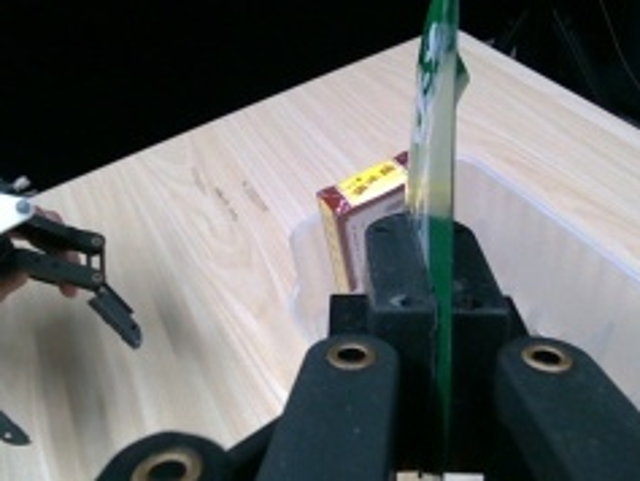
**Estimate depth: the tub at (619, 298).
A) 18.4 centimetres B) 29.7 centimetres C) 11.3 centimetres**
B

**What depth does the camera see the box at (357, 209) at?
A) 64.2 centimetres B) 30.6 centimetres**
B

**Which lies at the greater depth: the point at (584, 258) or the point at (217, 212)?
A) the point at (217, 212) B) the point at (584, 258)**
A

